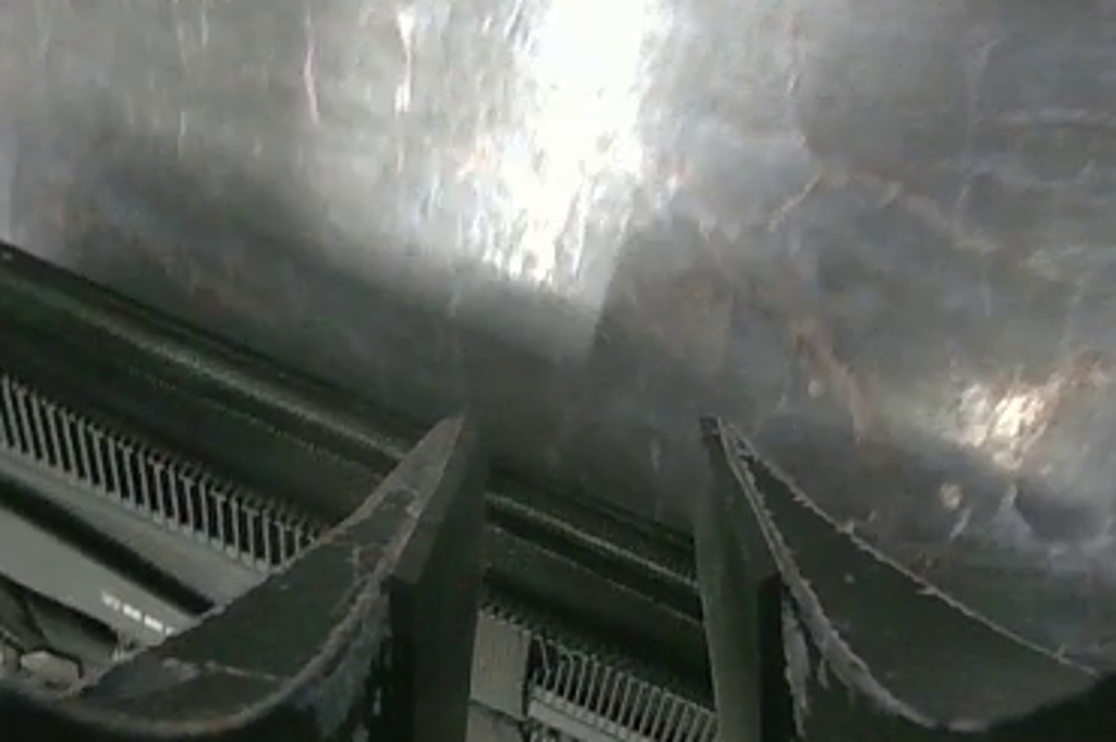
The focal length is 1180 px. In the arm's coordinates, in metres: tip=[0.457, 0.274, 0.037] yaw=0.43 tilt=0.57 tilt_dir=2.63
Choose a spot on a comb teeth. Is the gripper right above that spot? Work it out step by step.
Comb teeth: at (13, 417)
Where the gripper would land: (647, 371)
Offset right in the picture ≈ -0.093 m
Offset up in the picture ≈ -0.011 m
Picture right, in the arm's axes = (cos(yaw), sin(yaw)) = (cos(0.43), sin(0.43)) = (0.909, 0.417)
Picture up, in the arm's axes = (-sin(yaw), cos(yaw)) = (-0.417, 0.909)
Move = offset right * picture right + offset up * picture up = -0.093 * (0.909, 0.417) + (-0.011) * (-0.417, 0.909) = (-0.080, -0.049) m
Goal = tip + move = (0.457, 0.274) + (-0.080, -0.049) = (0.377, 0.225) m
Distance to move = sqrt((-0.080)^2 + (-0.049)^2) = 0.094 m
Lined up (within 0.02 m)? 0.094 >= 0.02, so no
